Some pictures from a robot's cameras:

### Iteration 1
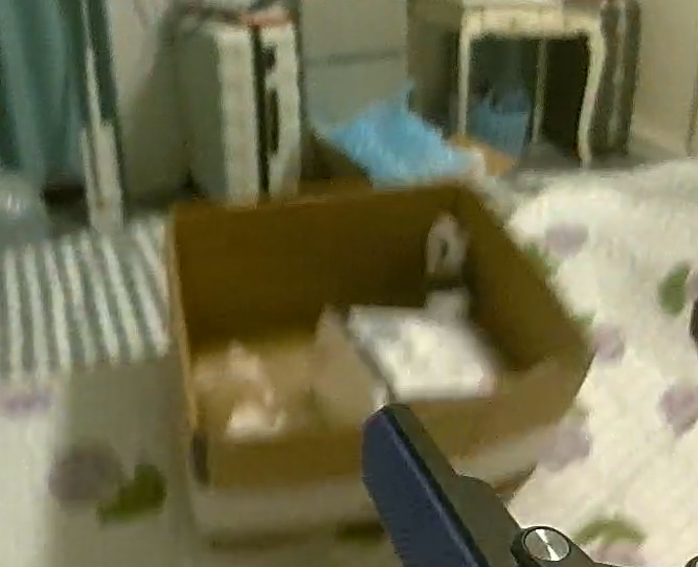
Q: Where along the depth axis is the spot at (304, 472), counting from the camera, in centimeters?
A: 28.2
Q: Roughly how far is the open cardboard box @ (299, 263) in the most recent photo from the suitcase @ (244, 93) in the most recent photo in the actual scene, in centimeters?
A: 149.3

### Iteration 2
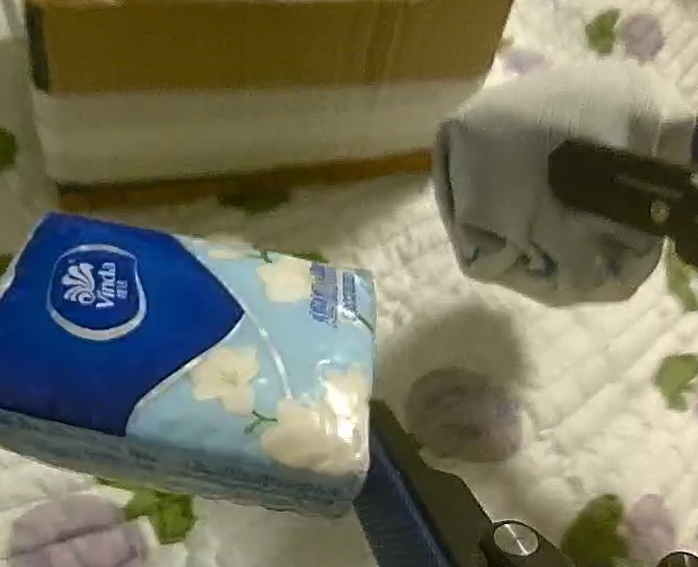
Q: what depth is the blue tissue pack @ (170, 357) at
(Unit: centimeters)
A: 10.7
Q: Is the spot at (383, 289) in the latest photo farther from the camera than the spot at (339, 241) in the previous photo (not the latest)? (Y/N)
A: N
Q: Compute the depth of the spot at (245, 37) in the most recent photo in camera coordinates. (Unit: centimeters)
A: 23.0
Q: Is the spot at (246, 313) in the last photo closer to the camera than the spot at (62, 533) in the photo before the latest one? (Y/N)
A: Y
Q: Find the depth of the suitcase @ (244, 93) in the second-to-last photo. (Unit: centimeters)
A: 181.2
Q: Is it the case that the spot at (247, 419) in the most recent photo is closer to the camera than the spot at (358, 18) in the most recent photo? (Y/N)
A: Y
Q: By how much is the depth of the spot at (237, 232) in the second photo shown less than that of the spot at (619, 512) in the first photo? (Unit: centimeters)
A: 7.1
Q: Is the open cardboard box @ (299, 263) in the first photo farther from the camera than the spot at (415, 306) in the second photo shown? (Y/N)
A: Y
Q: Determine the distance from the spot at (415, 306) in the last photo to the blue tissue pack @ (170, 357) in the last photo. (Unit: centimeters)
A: 18.5
